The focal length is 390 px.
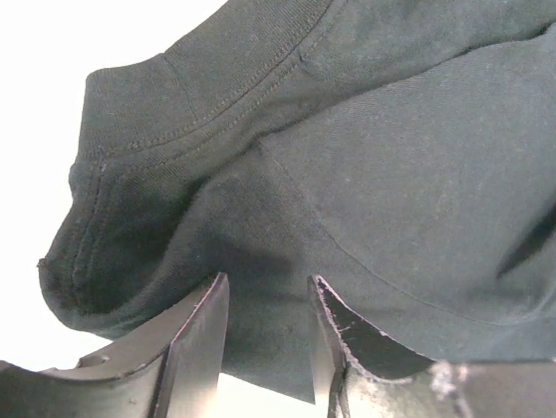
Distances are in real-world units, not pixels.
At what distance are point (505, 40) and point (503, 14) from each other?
12 millimetres

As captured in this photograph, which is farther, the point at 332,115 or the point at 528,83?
the point at 528,83

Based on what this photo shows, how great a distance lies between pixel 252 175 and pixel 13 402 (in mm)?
109

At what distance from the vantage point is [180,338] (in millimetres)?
85

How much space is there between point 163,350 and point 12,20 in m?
0.10

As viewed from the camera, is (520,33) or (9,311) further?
(520,33)

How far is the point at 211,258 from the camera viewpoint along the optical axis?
14.0cm

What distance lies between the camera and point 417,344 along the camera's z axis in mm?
202

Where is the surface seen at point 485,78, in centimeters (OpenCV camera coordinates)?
(9.7, -6.1, 17.9)

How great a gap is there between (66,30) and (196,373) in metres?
0.10

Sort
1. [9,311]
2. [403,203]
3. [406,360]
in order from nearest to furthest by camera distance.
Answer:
[406,360] → [9,311] → [403,203]

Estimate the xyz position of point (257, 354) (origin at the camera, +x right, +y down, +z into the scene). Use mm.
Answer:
(-8, 61, 160)

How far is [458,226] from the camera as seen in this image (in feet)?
0.64

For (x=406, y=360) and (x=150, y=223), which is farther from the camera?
(x=150, y=223)

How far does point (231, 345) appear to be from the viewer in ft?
0.51

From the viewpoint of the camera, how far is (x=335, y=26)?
0.14 meters

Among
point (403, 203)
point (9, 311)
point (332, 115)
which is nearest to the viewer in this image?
point (9, 311)

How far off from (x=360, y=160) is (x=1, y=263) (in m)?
0.13

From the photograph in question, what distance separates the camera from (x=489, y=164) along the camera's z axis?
0.632ft

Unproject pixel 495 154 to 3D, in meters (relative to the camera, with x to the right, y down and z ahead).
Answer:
(0.110, -0.028, 0.193)

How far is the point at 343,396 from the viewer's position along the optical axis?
0.209ft

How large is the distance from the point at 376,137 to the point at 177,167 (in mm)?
82

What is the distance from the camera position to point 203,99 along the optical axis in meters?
0.13
